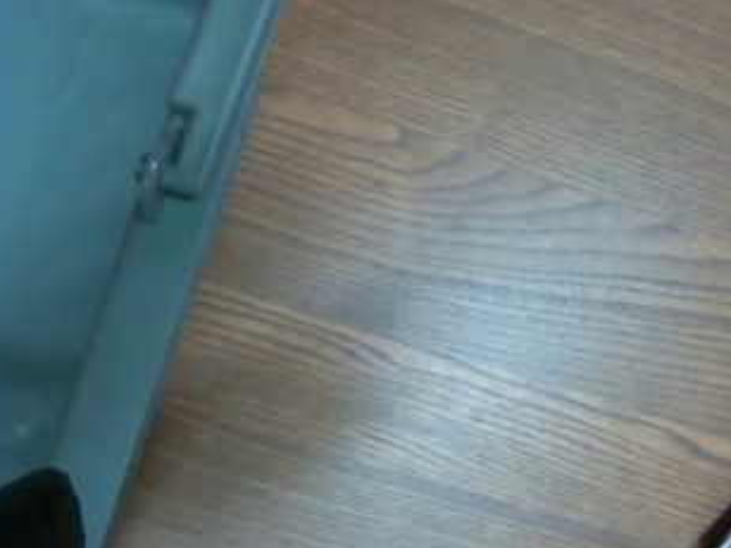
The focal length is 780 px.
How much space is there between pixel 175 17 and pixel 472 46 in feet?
0.58

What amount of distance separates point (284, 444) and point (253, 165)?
0.533ft

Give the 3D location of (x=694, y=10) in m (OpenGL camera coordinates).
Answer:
(0.220, 0.177, -0.487)

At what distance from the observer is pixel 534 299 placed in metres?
0.47

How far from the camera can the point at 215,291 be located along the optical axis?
18.12 inches

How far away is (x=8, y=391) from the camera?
43.5 cm

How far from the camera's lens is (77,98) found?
451mm

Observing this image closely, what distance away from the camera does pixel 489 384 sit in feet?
1.51

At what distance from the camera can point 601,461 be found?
0.46m

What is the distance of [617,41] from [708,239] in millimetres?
142

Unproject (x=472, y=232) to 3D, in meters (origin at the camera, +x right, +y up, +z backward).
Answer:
(0.066, 0.026, -0.469)

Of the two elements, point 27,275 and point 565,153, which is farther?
point 565,153

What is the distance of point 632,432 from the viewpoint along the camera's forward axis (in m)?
0.46

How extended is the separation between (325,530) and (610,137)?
294 millimetres

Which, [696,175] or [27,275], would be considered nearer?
[27,275]

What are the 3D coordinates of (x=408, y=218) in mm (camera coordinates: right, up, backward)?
(27, 34, -468)

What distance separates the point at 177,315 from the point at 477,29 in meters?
0.35

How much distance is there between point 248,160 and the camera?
0.47 m

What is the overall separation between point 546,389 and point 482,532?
0.09m

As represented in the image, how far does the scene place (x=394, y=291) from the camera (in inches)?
18.26
